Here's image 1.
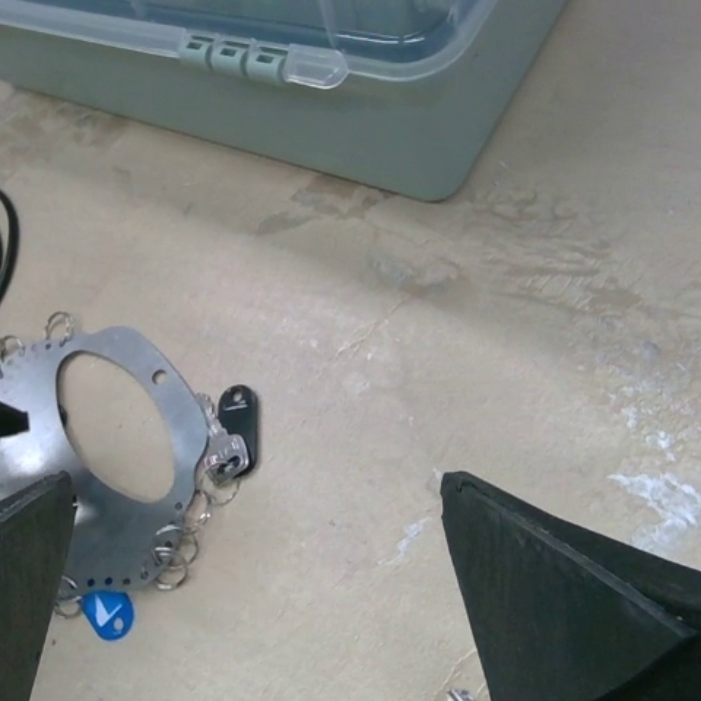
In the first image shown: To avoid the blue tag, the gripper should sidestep right.
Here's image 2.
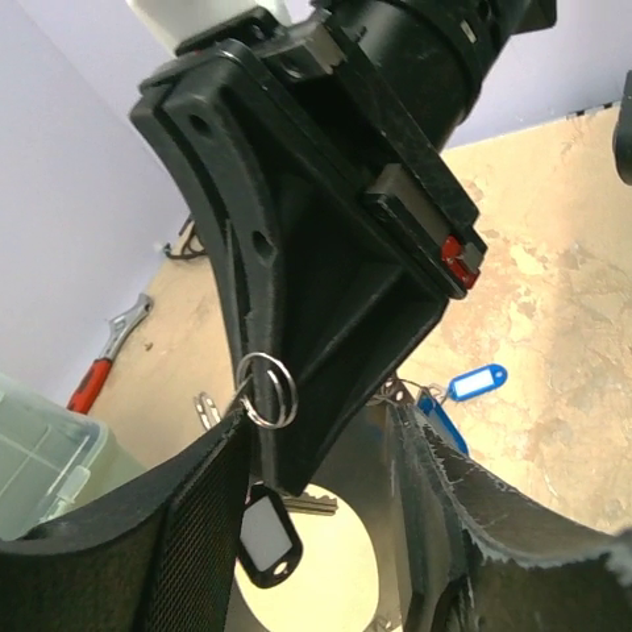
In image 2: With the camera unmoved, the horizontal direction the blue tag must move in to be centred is left.
